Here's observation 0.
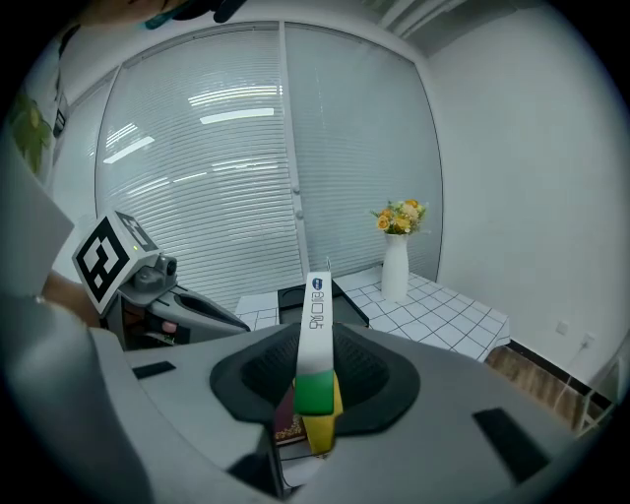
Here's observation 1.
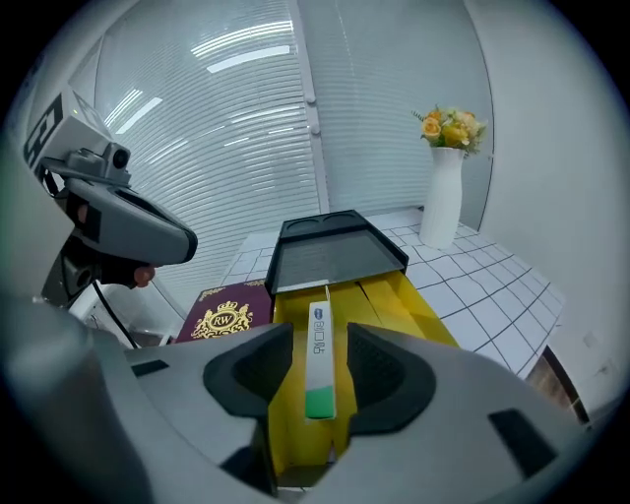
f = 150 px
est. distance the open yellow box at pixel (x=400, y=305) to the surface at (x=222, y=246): 67.9 centimetres.
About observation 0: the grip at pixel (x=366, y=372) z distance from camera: 6.2 centimetres.
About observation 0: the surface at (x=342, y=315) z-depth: 36.5 centimetres.
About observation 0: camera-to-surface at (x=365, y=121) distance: 64.2 centimetres.
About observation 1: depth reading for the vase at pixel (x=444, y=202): 26.6 centimetres.
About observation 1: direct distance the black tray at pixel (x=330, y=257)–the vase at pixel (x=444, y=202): 29.4 centimetres.
